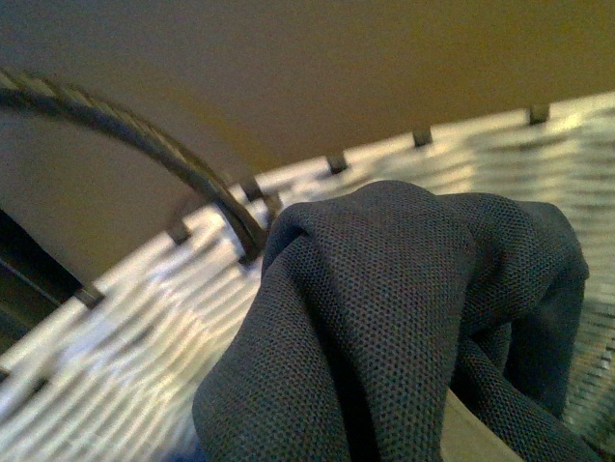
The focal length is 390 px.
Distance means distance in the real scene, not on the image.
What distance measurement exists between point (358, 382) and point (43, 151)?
0.723 ft

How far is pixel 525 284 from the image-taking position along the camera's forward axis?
8.8 cm

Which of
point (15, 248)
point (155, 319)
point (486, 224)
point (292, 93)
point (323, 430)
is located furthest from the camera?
point (15, 248)

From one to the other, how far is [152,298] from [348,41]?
0.475 feet

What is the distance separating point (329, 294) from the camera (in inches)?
2.72

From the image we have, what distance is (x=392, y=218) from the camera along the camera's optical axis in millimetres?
77

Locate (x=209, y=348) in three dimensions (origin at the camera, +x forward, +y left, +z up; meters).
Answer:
(0.173, 0.044, -0.053)

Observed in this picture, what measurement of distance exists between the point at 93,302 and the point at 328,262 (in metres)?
0.114

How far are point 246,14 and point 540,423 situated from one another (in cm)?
18.3

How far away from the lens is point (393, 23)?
0.179 metres

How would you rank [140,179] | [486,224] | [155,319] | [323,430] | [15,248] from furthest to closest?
[15,248] → [140,179] → [155,319] → [486,224] → [323,430]

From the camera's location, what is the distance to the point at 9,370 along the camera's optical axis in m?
0.130

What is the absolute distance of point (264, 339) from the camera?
0.068m

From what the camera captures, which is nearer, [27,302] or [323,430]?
[323,430]

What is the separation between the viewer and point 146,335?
0.151 m

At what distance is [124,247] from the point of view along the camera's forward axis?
0.845 ft

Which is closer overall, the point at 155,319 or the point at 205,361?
the point at 155,319

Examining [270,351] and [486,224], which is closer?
[270,351]

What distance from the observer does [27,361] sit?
134 millimetres

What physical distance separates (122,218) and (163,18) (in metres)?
0.123

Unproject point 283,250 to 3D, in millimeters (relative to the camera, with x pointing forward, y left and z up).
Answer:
(84, 5, -4)

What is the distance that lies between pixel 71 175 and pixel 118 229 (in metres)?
0.044

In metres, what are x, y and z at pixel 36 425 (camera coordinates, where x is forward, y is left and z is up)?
(0.133, 0.095, -0.068)
